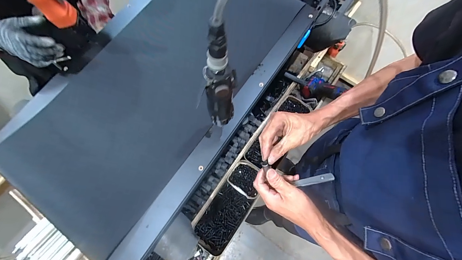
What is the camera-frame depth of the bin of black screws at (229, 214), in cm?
73.0
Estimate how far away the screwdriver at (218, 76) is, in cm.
30.7
